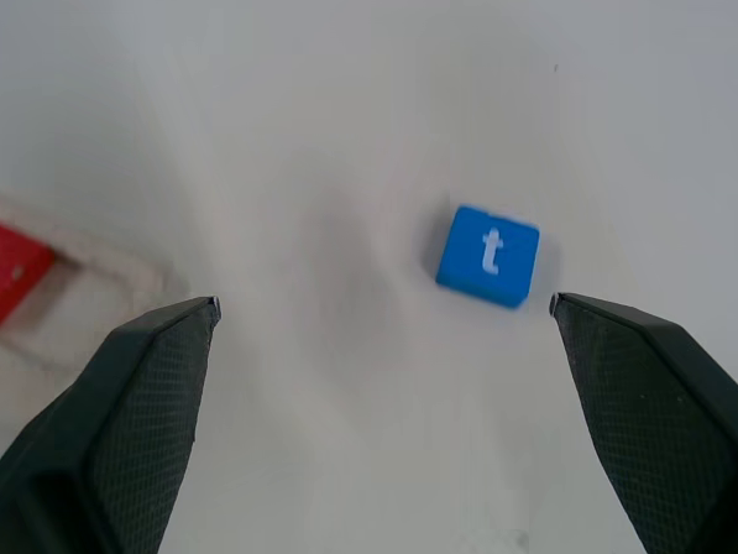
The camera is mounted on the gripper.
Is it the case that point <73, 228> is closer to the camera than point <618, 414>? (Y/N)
N.
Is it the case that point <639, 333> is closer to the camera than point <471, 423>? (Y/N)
Y.
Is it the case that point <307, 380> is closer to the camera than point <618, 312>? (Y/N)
N.
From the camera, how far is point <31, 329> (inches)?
6.4
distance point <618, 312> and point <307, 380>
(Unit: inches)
4.2
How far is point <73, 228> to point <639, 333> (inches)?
7.3
